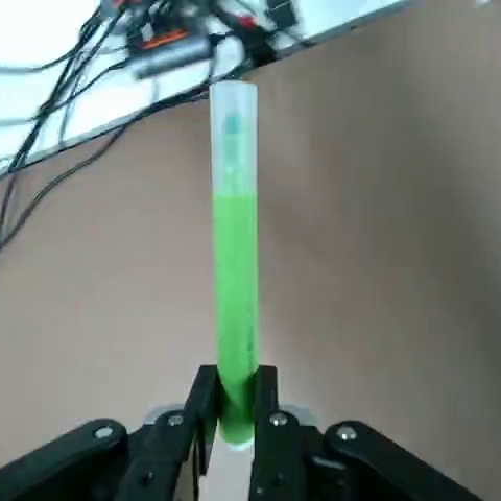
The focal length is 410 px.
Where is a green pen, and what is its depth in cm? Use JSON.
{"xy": [235, 252], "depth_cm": 13.3}
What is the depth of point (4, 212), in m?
0.482
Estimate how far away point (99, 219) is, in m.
0.477
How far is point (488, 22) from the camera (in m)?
0.476
